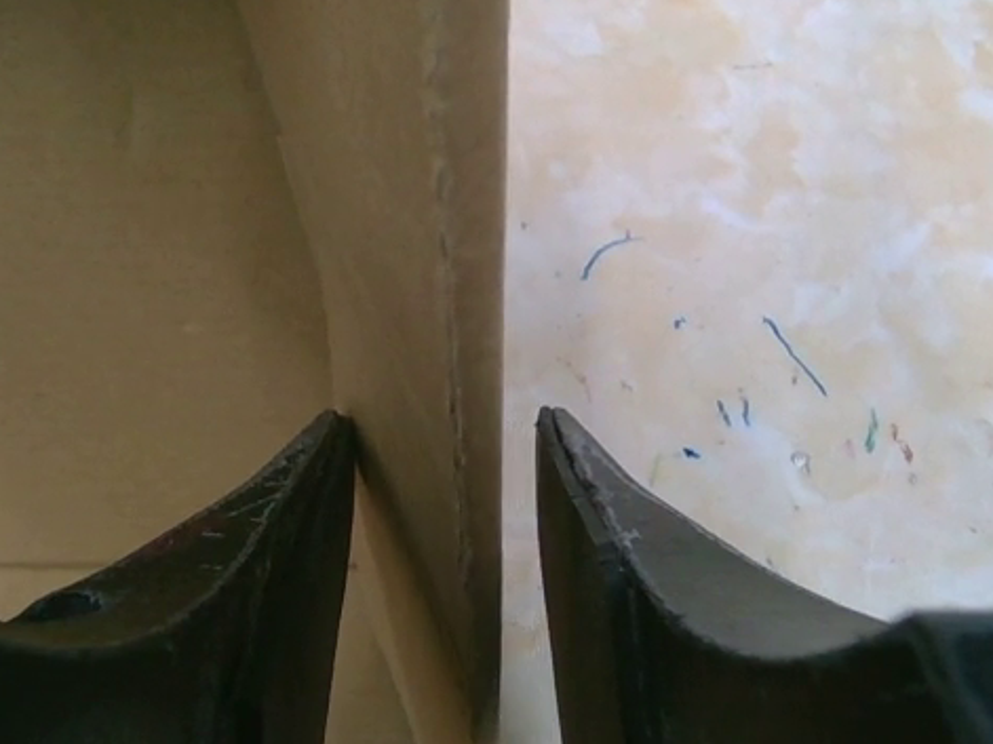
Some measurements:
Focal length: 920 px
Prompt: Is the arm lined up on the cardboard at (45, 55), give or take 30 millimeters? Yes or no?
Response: No.

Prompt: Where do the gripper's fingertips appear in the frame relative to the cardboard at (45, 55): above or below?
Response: Below.

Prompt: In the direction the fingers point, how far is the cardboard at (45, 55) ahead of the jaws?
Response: 3.6 centimeters.

